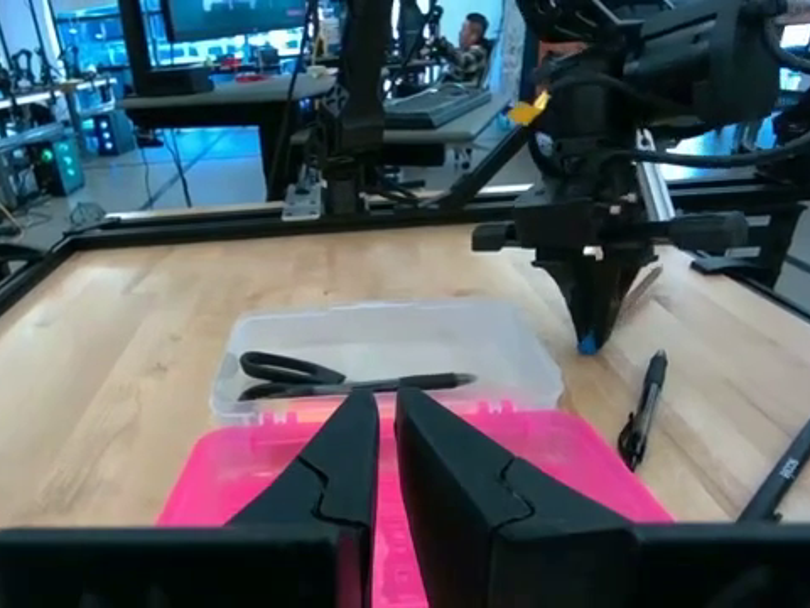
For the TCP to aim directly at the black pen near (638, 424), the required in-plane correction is 17.9 cm right and 12.5 cm down.
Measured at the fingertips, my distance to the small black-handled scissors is 28.3 cm.
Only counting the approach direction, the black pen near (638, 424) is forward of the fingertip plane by 19.5 cm.
